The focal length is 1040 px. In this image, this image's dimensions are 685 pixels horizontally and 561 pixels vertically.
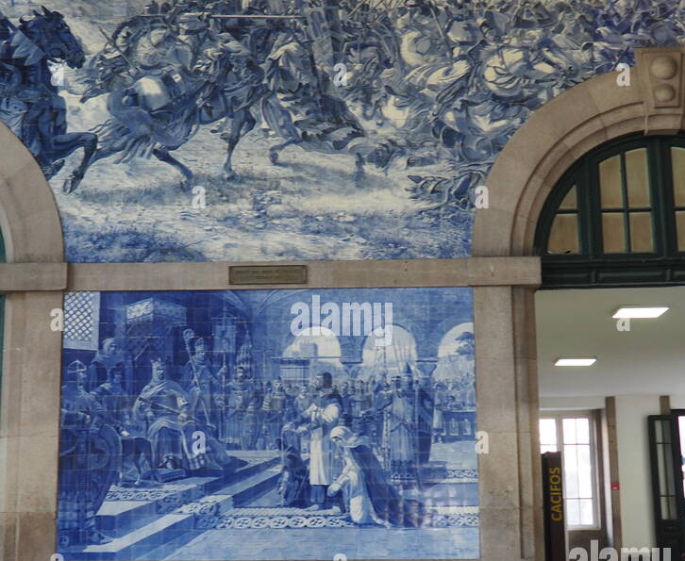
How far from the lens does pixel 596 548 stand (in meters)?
23.5

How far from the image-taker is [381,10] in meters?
11.4

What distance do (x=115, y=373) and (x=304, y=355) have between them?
6.36 feet

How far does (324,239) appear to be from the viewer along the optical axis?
35.9 feet

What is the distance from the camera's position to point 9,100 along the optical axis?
37.0 ft

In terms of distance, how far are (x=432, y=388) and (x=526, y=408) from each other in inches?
38.4

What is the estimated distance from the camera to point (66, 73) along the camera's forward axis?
1133 centimetres

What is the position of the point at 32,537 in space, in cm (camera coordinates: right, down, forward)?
(-309, 257, 1024)

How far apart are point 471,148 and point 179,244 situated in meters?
3.22

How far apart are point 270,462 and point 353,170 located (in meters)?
3.17

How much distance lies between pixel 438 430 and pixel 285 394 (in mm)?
1593

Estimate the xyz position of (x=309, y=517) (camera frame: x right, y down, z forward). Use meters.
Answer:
(-0.33, 2.37, 10.29)

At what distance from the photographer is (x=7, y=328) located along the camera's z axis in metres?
10.8

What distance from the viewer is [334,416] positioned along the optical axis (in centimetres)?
1051

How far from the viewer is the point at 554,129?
1110 cm

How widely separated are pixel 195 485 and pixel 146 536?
704 millimetres

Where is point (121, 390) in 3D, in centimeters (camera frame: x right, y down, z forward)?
(-226, 113, 1058)

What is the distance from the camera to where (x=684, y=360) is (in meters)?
18.2
